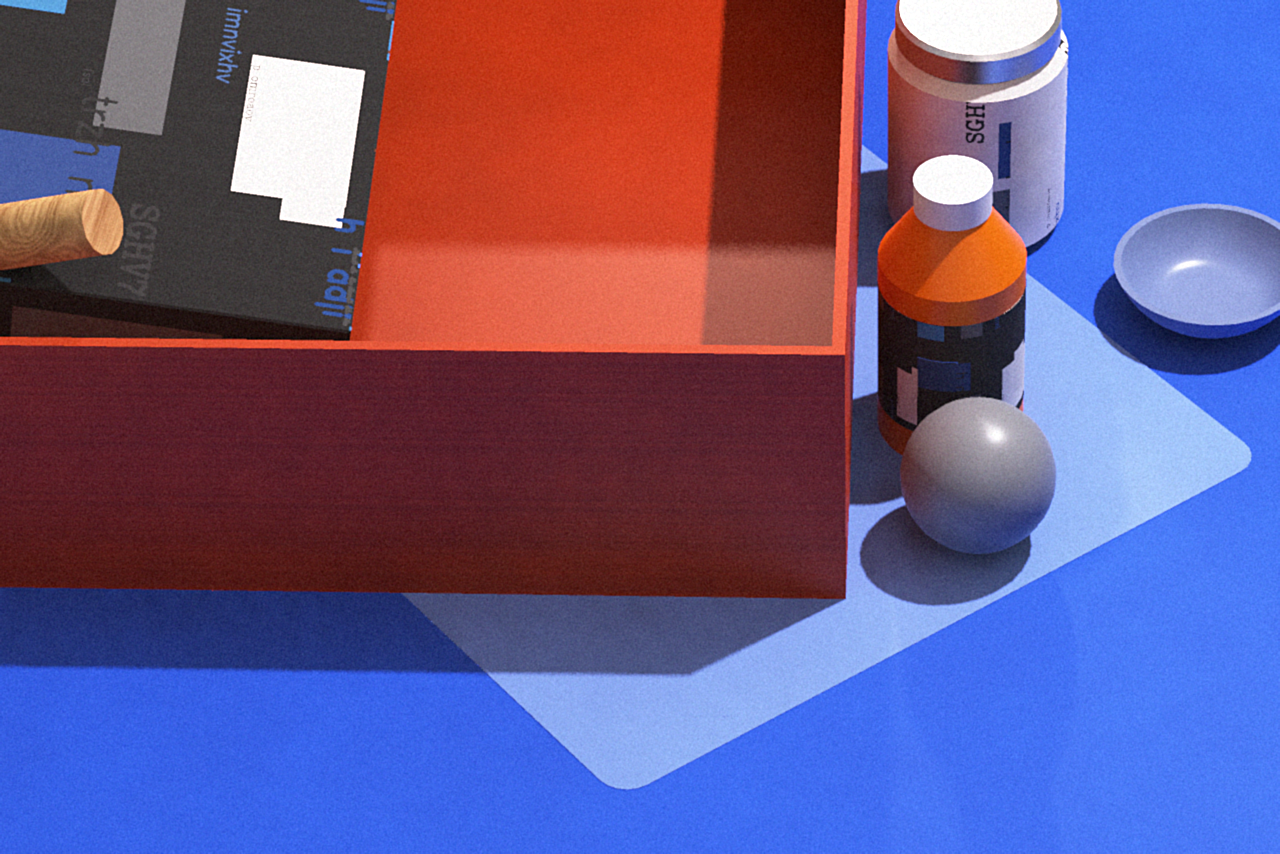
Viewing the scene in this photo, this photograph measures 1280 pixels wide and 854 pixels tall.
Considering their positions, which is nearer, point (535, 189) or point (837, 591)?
point (837, 591)

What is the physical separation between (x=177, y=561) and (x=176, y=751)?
0.296 ft

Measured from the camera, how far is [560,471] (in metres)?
2.058

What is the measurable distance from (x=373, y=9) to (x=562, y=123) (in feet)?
0.468

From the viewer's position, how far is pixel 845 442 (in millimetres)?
2047

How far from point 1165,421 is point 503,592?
0.274m

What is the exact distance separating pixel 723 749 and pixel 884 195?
1.101ft

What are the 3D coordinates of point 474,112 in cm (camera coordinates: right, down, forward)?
(-7.0, -13.2, 232.7)

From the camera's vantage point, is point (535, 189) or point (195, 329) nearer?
point (195, 329)

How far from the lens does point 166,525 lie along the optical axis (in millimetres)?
2086

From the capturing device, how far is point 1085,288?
7.320 feet

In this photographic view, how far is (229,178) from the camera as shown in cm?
212.7

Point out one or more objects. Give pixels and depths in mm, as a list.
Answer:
- jar [981, 102]: 2188 mm
- ball [978, 475]: 2070 mm

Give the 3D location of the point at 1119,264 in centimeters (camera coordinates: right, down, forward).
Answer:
(19.1, -6.5, 220.7)

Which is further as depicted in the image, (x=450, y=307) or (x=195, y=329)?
(x=450, y=307)

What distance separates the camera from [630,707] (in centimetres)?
205.0

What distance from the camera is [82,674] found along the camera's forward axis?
2.073 meters

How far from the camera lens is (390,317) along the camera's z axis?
222.4cm
